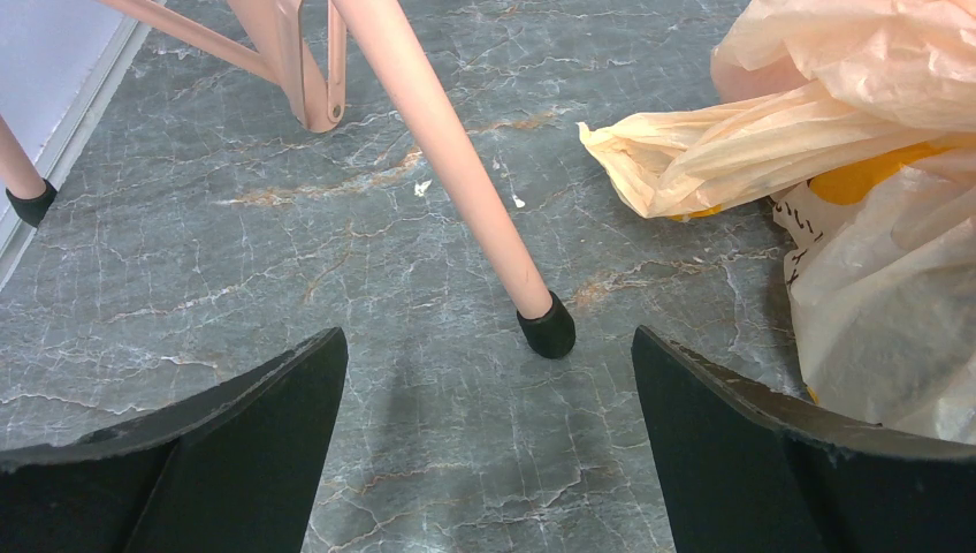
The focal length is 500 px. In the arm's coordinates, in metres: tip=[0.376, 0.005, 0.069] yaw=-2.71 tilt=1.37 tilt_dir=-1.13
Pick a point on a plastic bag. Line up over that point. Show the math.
Plastic bag: at (879, 219)
Going straight down, the gripper lands at: (497, 391)
Error right in the picture ≈ 0.115 m
Error up in the picture ≈ 0.027 m
Picture right, in the arm's axes = (cos(yaw), sin(yaw)) = (cos(-2.71), sin(-2.71)) = (-0.908, -0.418)
Picture up, in the arm's axes = (-sin(yaw), cos(yaw)) = (0.418, -0.908)
Move = error right × picture right + error up × picture up = 0.115 × (-0.908, -0.418) + 0.027 × (0.418, -0.908) = (-0.093, -0.073) m
Target = tip + move = (0.376, 0.005) + (-0.093, -0.073) = (0.283, -0.068) m
Length of the move = √((-0.093)² + (-0.073)²) = 0.118 m
Lined up before moving (within 0.02 m)? 0.118 ≥ 0.02, so no
